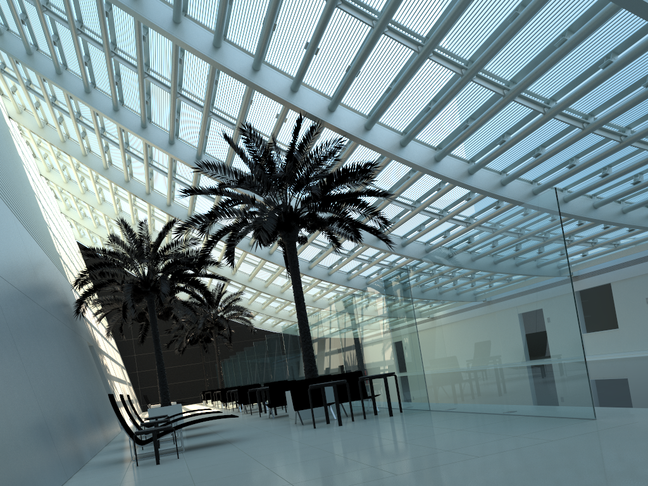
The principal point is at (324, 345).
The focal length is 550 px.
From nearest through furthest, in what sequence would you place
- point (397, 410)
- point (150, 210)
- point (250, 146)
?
point (397, 410) < point (250, 146) < point (150, 210)

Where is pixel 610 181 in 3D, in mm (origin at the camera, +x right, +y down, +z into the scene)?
(6859, -3929, 13187)

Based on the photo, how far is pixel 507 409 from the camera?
7641 mm

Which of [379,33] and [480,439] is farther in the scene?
[379,33]

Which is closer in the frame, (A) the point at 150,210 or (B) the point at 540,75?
(B) the point at 540,75

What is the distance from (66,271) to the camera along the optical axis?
21.1 metres

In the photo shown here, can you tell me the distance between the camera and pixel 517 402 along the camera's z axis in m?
7.40

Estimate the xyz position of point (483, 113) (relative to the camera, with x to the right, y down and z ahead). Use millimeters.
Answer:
(3343, -4856, 11543)

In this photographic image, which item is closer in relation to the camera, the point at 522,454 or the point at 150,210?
the point at 522,454

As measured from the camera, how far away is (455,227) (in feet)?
60.5

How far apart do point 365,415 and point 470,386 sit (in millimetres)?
2304

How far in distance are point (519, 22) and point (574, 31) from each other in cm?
111

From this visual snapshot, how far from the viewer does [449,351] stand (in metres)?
8.94

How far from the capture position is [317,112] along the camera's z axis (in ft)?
42.1

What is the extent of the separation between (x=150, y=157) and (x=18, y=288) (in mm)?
12614

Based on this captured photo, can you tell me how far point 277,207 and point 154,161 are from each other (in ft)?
37.4

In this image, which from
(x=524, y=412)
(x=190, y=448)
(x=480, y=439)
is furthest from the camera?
(x=190, y=448)

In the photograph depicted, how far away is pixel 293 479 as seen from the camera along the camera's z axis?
5.30 m

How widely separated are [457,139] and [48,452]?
10484 millimetres

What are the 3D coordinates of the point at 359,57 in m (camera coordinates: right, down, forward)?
(0.71, -5.70, 10.93)

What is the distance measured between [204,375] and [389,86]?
2978 centimetres

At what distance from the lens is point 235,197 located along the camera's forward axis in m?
12.5

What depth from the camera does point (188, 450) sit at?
30.9ft
